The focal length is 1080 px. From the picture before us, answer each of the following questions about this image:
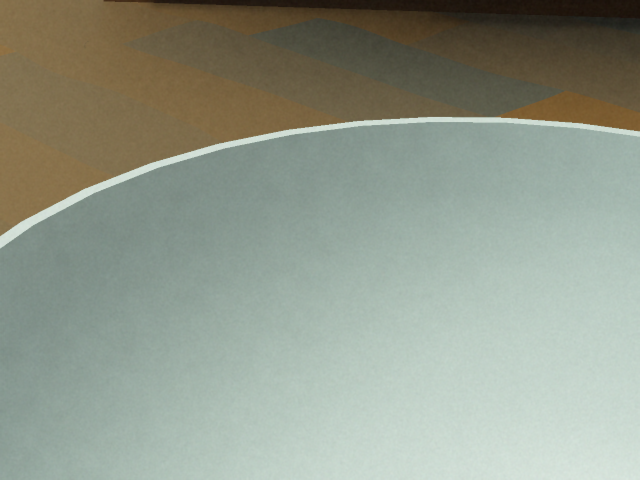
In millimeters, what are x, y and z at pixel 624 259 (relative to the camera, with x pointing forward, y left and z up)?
(249, -70, -4)

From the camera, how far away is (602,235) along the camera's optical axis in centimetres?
25.0

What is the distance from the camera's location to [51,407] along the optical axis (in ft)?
0.682

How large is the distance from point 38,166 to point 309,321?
0.670ft

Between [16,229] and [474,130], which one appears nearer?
[16,229]

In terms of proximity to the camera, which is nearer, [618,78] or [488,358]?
[488,358]

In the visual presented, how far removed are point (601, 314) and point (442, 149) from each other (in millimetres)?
53

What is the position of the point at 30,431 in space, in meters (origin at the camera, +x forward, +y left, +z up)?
(0.202, 0.054, -0.036)

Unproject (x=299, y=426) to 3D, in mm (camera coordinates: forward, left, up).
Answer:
(245, 5, -42)

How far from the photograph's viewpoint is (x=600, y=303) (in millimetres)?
251

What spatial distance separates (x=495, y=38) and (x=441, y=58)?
44 millimetres

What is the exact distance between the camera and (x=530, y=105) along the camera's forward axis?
47.2 cm

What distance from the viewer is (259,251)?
0.810ft

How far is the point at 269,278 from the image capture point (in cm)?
24.9

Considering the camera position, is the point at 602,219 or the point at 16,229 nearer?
the point at 16,229

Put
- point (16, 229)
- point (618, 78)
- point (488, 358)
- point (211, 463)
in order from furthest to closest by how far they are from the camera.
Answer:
point (618, 78) → point (488, 358) → point (211, 463) → point (16, 229)

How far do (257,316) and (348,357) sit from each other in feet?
0.079

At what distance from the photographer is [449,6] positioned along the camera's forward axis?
597 millimetres

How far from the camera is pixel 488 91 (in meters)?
0.488

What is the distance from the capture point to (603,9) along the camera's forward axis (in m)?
0.586

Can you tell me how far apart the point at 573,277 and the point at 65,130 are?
264mm

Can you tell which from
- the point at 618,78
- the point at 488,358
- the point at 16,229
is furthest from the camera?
the point at 618,78

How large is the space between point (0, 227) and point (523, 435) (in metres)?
0.207
